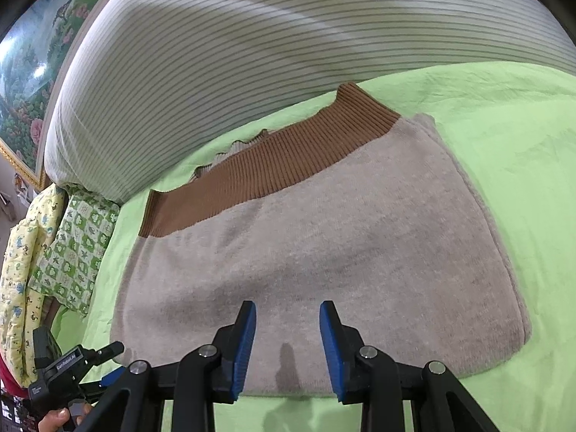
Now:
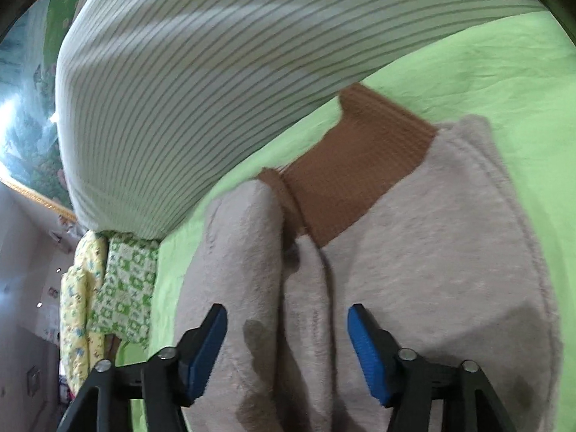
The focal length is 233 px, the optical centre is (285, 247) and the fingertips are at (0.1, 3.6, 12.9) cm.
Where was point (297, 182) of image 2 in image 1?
[290, 137]
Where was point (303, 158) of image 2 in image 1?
[296, 124]
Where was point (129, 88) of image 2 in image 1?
[177, 38]
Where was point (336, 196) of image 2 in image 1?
[322, 146]
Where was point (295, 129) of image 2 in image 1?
[295, 107]
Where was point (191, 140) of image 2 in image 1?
[202, 99]
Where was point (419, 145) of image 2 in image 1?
[387, 121]
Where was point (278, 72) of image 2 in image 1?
[297, 64]
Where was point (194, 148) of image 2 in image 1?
[203, 106]
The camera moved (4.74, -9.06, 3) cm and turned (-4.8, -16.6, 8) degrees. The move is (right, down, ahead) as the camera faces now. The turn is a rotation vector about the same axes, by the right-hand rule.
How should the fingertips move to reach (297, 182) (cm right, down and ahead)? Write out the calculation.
Same point in image 1: (290, 137)
Lens distortion: too large to triangulate
Depth ~ 18.8 cm
Right of the camera ~ 1.0 cm
Down from the camera ~ -5.4 cm
From the fingertips = (right, down, depth) - fingertips = (1.0, -5.4, 18.8) - (0.1, 3.6, 12.9) = (0.9, -9.0, 5.9) cm
Would closing now pinch that exact spot? no
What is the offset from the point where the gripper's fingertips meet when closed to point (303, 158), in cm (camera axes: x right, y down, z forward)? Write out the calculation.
Same point in image 1: (296, 124)
Lens distortion: too large to triangulate
Depth ~ 18.9 cm
Right of the camera ~ 1.5 cm
Down from the camera ~ -7.6 cm
From the fingertips = (right, down, depth) - fingertips = (1.5, -7.6, 18.9) - (0.1, 3.6, 12.9) = (1.4, -11.2, 6.0) cm
Would closing now pinch that exact spot? no
